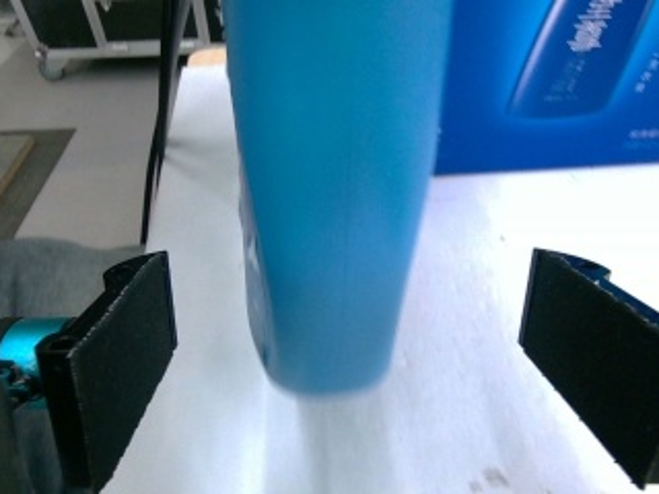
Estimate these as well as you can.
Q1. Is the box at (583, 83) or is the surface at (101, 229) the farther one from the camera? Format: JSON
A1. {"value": "surface at (101, 229)"}

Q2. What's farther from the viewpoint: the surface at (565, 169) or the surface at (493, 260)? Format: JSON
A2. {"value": "surface at (565, 169)"}

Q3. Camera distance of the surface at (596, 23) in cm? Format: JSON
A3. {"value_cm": 26}

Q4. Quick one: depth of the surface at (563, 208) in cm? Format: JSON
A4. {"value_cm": 30}

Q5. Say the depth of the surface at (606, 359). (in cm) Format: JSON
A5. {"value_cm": 8}

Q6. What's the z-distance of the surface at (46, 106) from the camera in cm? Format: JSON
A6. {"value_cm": 198}

